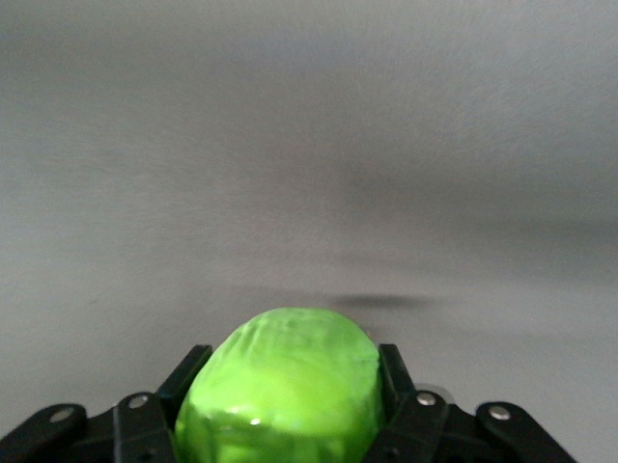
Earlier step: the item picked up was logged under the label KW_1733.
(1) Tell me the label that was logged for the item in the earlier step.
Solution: The item was logged under the label KW_1733.
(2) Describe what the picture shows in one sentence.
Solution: A shiny, rounded bright green object sits between the black jaws of a gripper, in front of a plain grey surface.
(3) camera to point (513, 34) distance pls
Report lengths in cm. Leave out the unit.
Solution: 18.0
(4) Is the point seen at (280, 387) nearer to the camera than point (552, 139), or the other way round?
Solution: point seen at (280, 387)
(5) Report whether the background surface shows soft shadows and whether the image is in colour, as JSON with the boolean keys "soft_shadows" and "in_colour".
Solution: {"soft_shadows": true, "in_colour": true}
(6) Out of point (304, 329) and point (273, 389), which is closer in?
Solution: point (273, 389)
